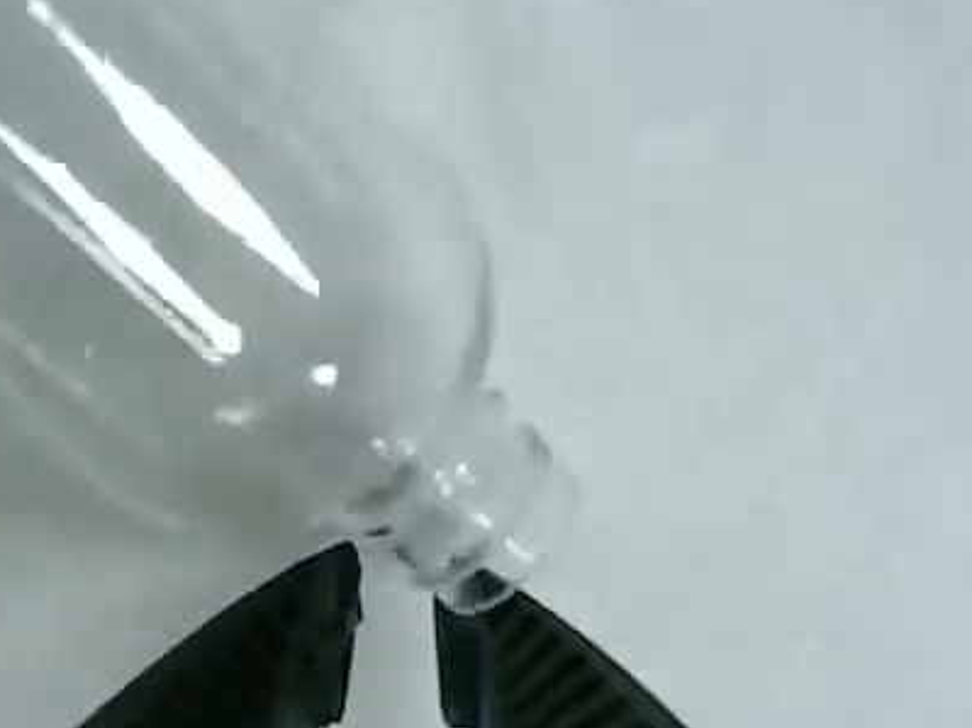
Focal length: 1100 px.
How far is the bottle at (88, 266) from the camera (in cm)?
12.2
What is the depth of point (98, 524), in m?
0.13
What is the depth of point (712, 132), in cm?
12.3
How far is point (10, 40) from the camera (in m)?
0.11
